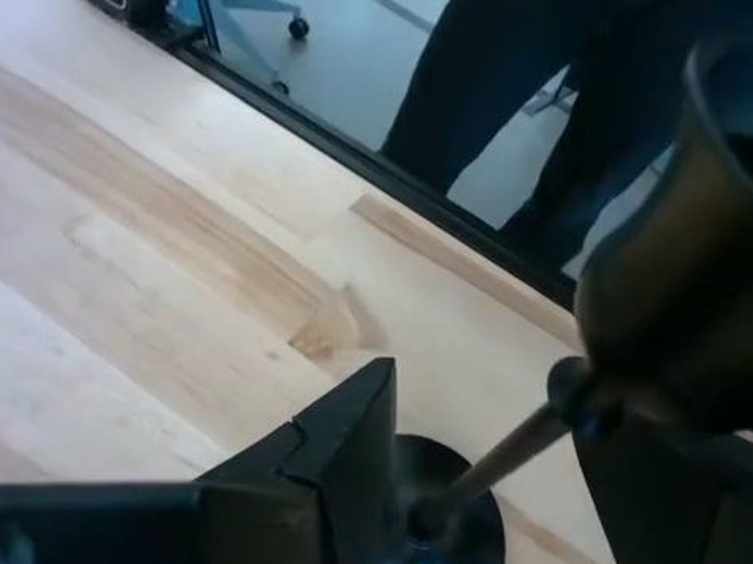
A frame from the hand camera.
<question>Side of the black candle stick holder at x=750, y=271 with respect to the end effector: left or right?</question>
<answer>For alignment with the black candle stick holder at x=750, y=271, the direction of travel is right.</answer>
